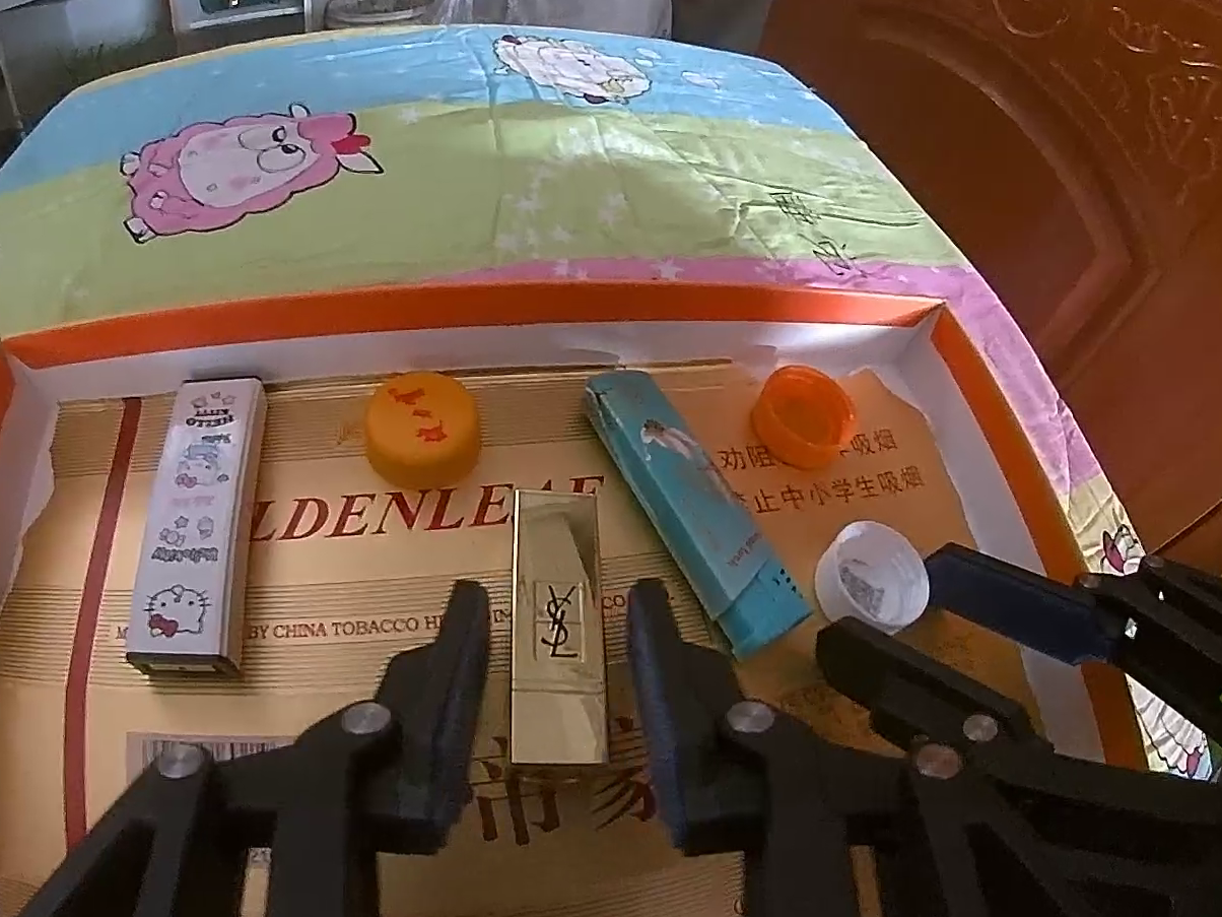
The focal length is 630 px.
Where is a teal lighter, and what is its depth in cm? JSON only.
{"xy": [692, 516], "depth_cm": 14.1}
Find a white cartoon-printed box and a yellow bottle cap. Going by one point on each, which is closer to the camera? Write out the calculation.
White cartoon-printed box: pixel (197, 526), depth: about 12.0 cm
Yellow bottle cap: pixel (423, 427), depth: about 14.7 cm
Compare the depths: 12.0 < 14.7
Answer: white cartoon-printed box
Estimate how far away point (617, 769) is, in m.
0.115
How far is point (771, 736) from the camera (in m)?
0.071
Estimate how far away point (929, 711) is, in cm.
9.7
